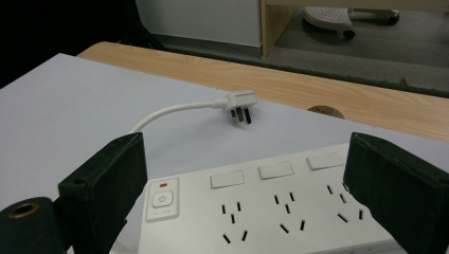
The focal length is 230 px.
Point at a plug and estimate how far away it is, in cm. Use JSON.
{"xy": [240, 100], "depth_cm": 26.1}
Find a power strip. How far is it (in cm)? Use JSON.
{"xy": [273, 204], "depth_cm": 18.4}
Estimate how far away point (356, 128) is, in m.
0.25
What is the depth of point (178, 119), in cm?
30.5
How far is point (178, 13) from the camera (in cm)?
157.0
